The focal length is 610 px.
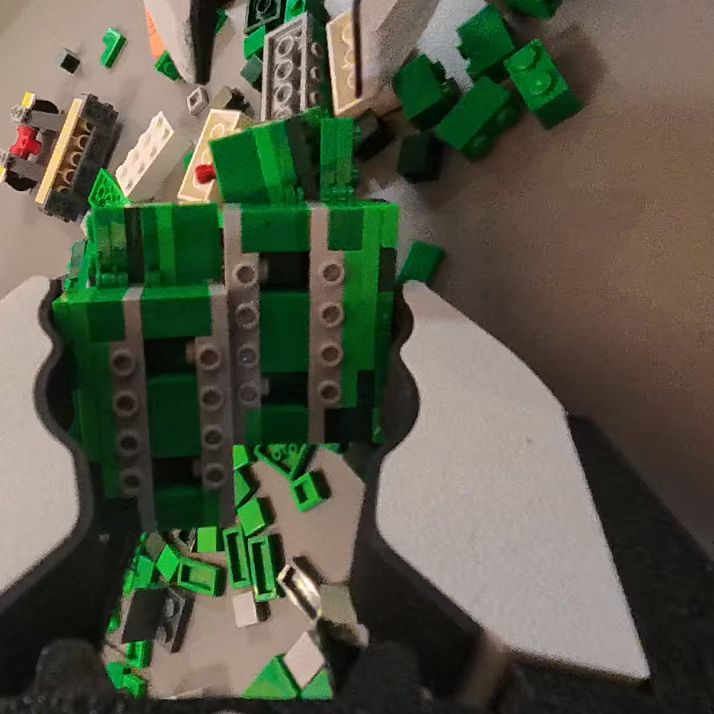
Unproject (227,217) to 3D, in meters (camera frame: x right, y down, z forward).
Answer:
(-0.025, -0.026, 0.110)

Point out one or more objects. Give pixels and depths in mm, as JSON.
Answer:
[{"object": "grey table", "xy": [679, 227], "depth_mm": 131}]

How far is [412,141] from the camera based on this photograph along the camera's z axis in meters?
0.16

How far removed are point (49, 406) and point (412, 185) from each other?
0.11 meters

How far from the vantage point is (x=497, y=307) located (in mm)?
147

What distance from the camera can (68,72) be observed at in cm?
29.0

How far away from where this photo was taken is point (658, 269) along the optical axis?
0.13 m

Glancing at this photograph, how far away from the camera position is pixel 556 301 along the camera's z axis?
14.0cm

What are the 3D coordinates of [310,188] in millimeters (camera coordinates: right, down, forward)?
(-11, -36, 127)

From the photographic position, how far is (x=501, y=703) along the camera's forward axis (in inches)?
2.74

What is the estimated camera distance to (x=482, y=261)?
150 millimetres

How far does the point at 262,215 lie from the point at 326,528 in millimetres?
85

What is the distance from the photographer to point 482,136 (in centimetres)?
15.0
